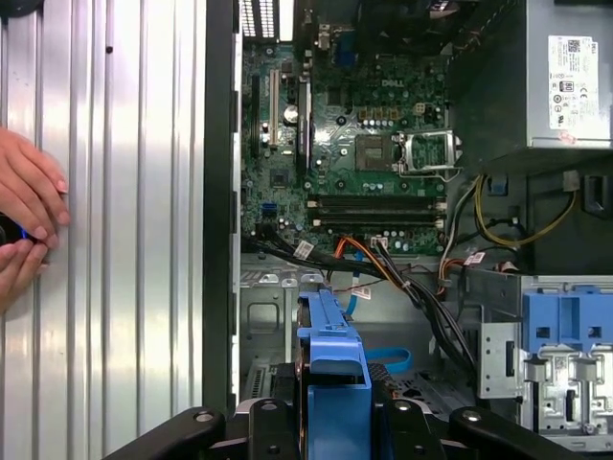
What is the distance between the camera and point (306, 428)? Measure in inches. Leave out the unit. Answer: 5.1
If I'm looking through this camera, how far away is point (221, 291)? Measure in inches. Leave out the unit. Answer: 11.0
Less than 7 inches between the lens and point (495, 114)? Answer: no
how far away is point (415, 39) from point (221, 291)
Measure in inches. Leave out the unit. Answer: 12.0
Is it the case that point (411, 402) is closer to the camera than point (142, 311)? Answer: yes
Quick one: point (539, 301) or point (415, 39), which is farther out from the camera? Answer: point (415, 39)
